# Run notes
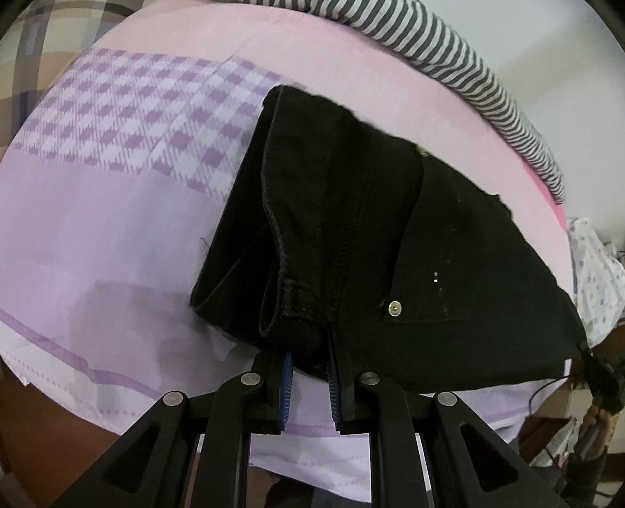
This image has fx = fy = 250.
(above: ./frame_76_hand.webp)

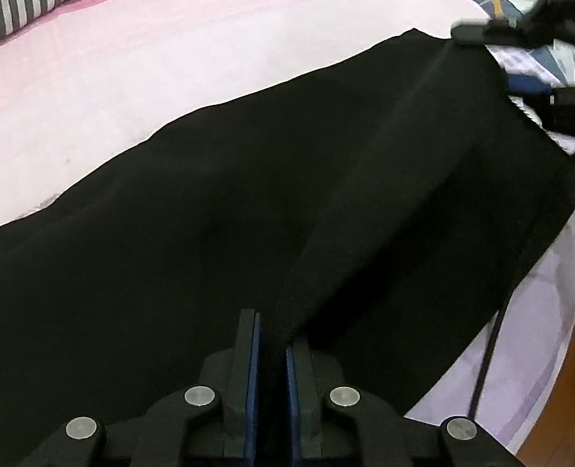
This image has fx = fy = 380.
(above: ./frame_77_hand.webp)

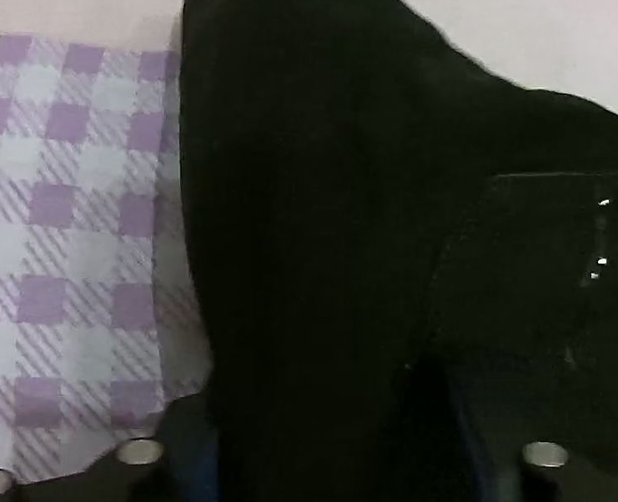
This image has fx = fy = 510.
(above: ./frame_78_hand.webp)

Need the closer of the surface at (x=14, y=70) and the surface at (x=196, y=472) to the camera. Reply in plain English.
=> The closer one is the surface at (x=196, y=472).
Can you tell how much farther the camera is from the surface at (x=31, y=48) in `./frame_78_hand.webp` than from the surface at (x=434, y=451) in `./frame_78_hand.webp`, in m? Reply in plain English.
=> My estimate is 0.031 m.
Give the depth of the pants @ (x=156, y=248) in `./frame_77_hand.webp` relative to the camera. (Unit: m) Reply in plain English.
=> Depth: 0.163 m.
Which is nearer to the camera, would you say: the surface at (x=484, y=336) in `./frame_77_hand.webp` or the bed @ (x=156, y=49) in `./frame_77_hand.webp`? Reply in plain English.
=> Pretty sure it's the surface at (x=484, y=336) in `./frame_77_hand.webp`.
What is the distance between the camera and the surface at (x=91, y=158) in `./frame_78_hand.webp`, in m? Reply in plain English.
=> Looks like 0.141 m.
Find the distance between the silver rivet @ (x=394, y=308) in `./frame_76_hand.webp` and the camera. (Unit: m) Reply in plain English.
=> Its depth is about 0.153 m.
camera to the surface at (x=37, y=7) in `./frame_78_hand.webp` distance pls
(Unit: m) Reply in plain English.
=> Looks like 0.147 m.
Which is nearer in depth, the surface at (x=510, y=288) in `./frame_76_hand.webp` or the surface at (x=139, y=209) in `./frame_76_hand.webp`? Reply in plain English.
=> The closer one is the surface at (x=139, y=209) in `./frame_76_hand.webp`.
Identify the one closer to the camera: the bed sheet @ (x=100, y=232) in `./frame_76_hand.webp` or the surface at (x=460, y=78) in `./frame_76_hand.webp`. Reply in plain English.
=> The bed sheet @ (x=100, y=232) in `./frame_76_hand.webp` is nearer.
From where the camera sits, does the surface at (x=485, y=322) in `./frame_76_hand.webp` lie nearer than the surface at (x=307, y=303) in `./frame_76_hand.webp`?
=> no
